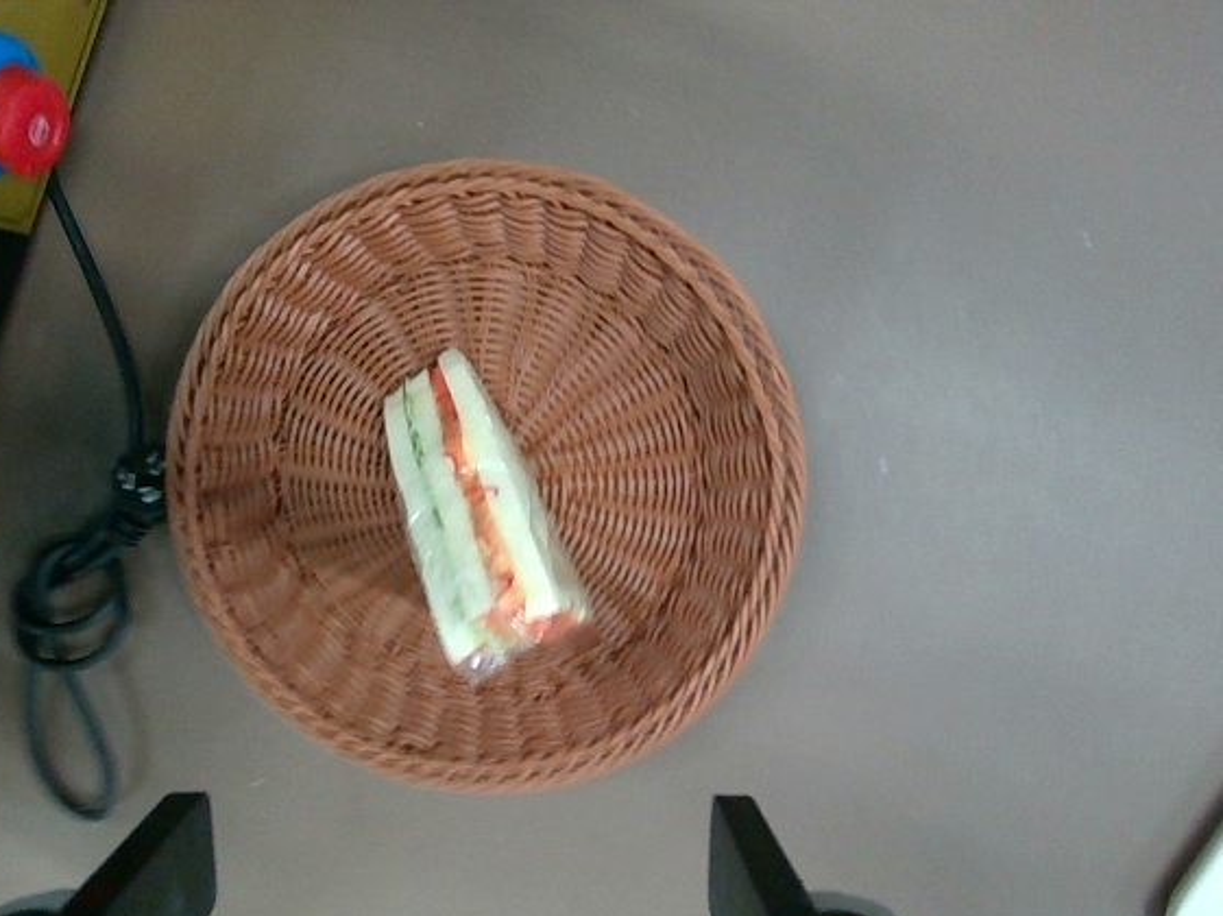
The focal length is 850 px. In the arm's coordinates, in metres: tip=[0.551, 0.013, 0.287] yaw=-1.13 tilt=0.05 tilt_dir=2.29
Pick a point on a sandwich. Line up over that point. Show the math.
Sandwich: at (480, 517)
Where the gripper would land: (518, 595)
Error right in the image ≈ -0.017 m
Error up in the image ≈ 0.026 m
Image right, in the arm's axes = (cos(yaw), sin(yaw)) = (cos(-1.13), sin(-1.13)) = (0.427, -0.904)
Image up, in the arm's axes = (-sin(yaw), cos(yaw)) = (0.904, 0.427)
Move = error right × image right + error up × image up = -0.017 × (0.427, -0.904) + 0.026 × (0.904, 0.427) = (0.016, 0.026) m
Target = tip + move = (0.551, 0.013) + (0.016, 0.026) = (0.567, 0.039) m
Distance to move = √(0.016² + 0.026²) = 0.031 m
Lined up to begin with (within 0.02 m)? 0.031 ≥ 0.02, so no
